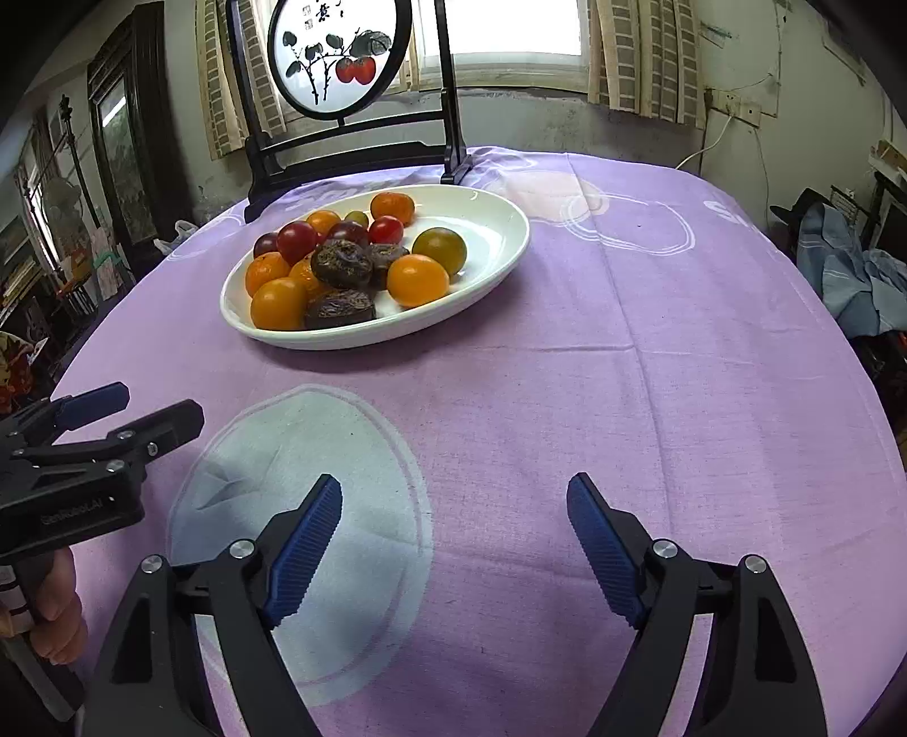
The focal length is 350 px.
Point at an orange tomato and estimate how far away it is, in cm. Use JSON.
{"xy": [417, 280], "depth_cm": 20.3}
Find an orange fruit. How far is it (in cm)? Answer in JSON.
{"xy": [278, 305], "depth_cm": 18.5}
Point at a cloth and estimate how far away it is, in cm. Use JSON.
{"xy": [653, 351], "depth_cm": 19.0}
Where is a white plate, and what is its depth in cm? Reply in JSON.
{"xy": [492, 226], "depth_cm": 28.3}
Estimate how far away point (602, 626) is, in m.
0.101
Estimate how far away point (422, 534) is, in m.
0.137
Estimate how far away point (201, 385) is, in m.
0.208
